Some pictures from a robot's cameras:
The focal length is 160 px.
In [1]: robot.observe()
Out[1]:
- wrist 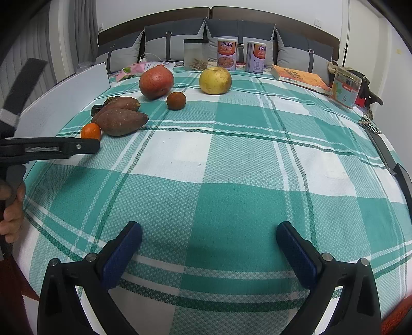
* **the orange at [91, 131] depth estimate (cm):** 17
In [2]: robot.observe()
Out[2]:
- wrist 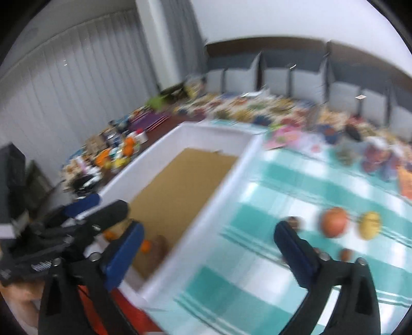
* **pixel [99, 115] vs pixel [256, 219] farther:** pixel [99, 115]
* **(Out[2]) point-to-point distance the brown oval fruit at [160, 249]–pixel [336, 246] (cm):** 38
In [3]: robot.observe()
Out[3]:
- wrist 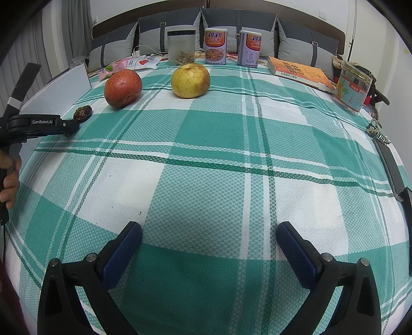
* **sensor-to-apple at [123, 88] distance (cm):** 19
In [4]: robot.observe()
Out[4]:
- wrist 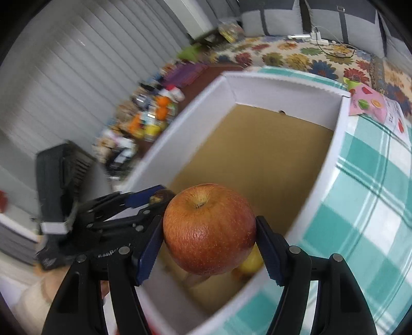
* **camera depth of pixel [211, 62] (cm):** 96
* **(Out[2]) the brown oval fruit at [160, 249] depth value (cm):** 29
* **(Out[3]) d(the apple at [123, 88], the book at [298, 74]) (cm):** 44
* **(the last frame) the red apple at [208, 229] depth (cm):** 8
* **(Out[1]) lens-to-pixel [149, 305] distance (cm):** 7
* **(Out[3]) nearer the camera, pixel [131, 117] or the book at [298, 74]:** pixel [131, 117]
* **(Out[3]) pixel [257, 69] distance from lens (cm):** 36
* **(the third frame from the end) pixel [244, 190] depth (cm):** 37
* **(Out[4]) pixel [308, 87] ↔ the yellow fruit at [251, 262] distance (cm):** 30
